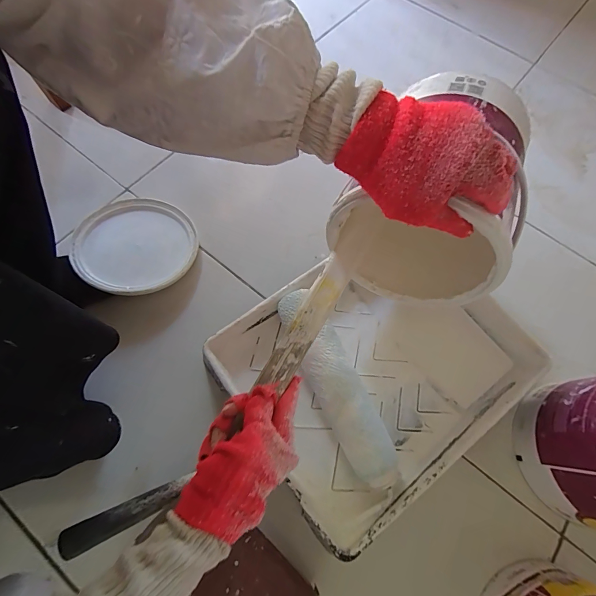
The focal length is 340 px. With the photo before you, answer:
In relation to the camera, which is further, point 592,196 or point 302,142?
point 592,196

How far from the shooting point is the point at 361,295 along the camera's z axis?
0.494 metres

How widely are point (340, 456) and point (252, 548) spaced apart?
13.4cm

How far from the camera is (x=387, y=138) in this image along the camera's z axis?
0.236m

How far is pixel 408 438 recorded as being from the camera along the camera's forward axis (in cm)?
41.8

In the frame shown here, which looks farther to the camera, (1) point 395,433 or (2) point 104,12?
(1) point 395,433

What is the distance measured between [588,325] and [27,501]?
813 millimetres

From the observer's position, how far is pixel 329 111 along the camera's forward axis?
0.795 ft

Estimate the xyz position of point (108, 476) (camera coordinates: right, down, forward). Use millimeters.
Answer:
(-263, 247, 465)

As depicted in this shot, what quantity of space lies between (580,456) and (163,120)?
1.648ft

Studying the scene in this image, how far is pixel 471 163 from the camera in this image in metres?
0.223

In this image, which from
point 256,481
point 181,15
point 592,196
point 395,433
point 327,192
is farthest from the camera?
point 592,196

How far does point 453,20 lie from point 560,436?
909mm

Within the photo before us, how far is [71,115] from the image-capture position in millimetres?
626

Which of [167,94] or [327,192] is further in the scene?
[327,192]

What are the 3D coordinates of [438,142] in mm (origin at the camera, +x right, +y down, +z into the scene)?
(96, -106, 230)

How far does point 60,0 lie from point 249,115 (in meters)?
0.124

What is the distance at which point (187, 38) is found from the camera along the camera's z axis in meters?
0.219

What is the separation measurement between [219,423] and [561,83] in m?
0.980

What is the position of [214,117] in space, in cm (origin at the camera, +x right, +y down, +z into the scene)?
(-5.9, -12.6, 23.5)

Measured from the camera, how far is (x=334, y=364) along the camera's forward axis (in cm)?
39.3

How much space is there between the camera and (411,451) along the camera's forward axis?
0.412m

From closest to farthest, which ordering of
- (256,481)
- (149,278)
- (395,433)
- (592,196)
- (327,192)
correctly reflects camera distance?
1. (256,481)
2. (395,433)
3. (149,278)
4. (327,192)
5. (592,196)
